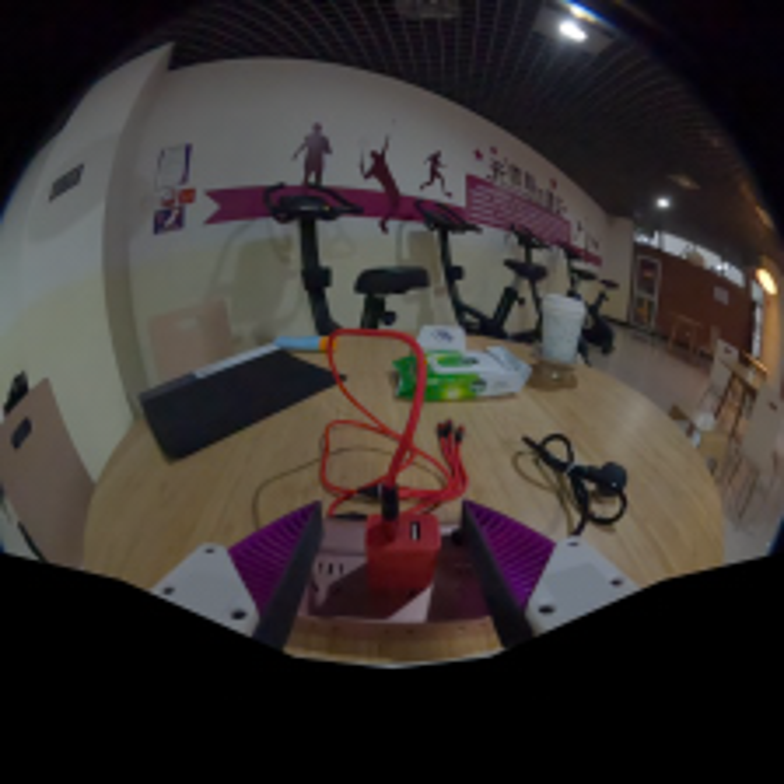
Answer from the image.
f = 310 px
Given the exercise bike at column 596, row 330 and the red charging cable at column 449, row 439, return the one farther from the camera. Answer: the exercise bike
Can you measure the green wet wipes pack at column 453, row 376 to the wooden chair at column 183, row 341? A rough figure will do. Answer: approx. 43 in
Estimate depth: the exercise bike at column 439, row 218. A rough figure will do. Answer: approx. 75 in
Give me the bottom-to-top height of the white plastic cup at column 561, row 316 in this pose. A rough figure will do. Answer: approx. 6 in
